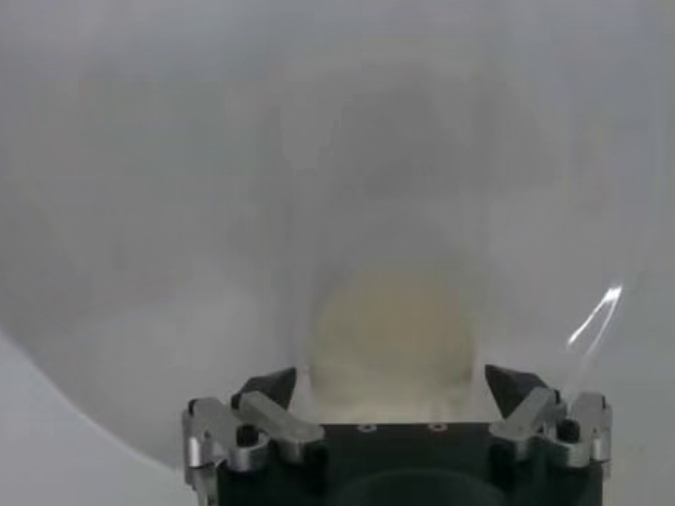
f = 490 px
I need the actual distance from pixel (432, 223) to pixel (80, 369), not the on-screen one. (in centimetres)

16.6 centimeters.

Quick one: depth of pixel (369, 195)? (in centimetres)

23.0 centimeters.

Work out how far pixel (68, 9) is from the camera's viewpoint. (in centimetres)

19.2 centimeters.

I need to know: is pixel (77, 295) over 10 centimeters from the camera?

Yes.

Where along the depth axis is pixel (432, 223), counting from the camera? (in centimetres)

23.8 centimeters.

